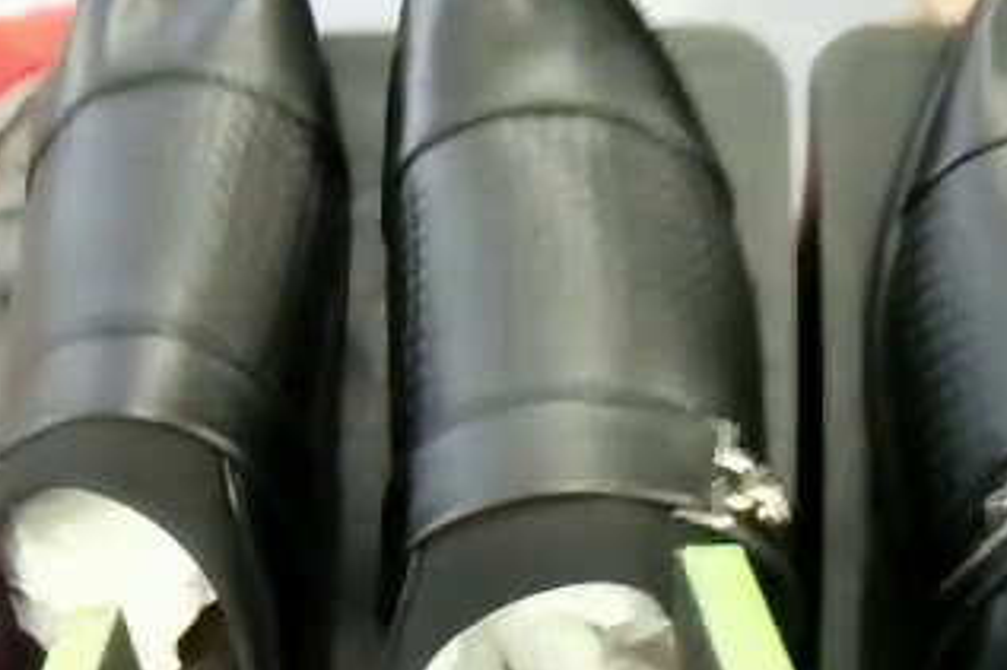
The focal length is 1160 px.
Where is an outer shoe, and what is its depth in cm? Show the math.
Pixel: (567, 284)
Edges: (398, 455), (754, 455)
Apparent size = 754 - 398 = 356 px
True size ≈ 6.7 cm
Depth = focal length * true size / apparent size = 1160 * 6.7 / 356 = 21.8 cm
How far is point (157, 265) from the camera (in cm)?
23.9
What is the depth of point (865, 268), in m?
0.279
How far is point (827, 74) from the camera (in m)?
0.288
